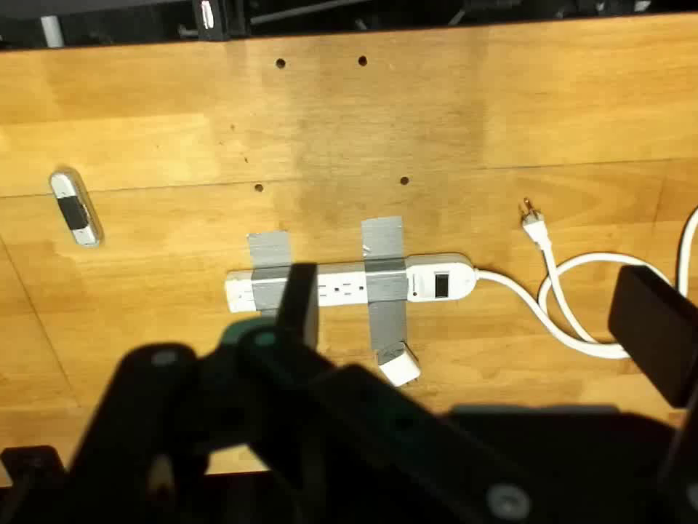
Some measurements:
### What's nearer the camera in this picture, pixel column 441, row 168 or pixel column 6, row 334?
pixel column 441, row 168

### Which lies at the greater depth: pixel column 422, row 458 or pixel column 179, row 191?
pixel column 179, row 191

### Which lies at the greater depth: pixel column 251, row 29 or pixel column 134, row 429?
pixel column 251, row 29

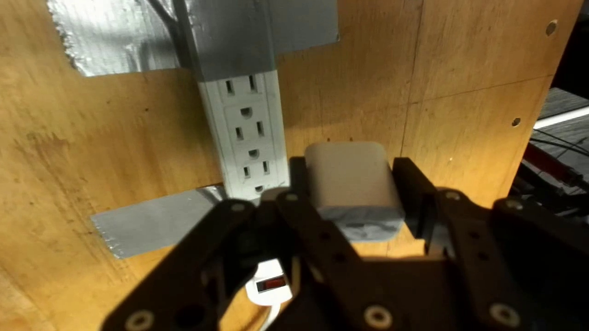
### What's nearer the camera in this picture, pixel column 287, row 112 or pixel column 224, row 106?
pixel column 224, row 106

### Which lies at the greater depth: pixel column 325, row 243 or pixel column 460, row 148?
pixel column 460, row 148

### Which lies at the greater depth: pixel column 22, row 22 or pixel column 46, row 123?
pixel column 46, row 123

